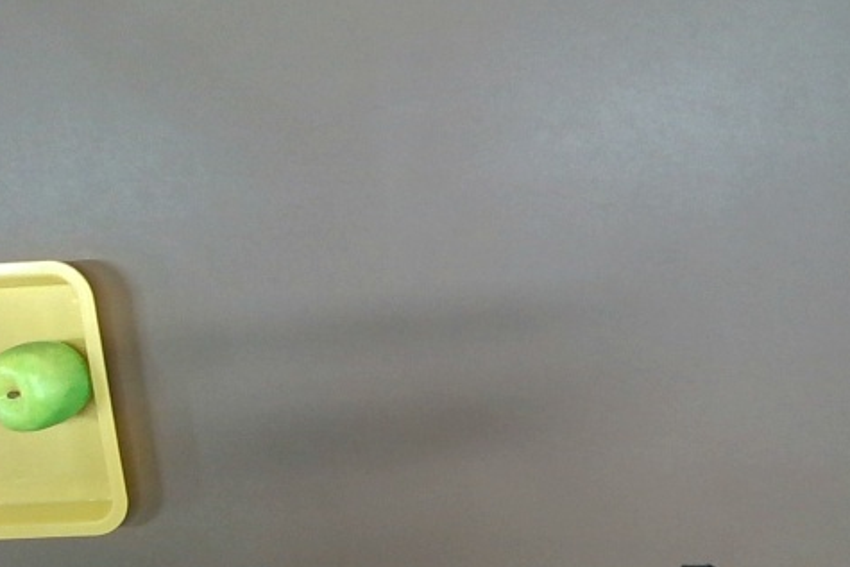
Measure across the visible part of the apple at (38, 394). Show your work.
Real size ≈ 7.5 cm
Endpoints: (24, 343), (48, 426)
Size in pixels = sqrt((48 - 24)^2 + (426 - 343)^2) = 86 px
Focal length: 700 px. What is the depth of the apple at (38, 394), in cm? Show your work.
Depth = focal length * real size / size in pixels = 700 * 7.5 / 86 = 61.0 cm
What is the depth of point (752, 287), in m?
0.62
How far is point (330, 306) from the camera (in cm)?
63.8
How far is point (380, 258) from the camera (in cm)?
62.8
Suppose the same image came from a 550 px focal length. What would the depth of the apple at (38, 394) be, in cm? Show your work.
Depth = focal length * real size / size in pixels = 550 * 7.5 / 86 = 48.0 cm
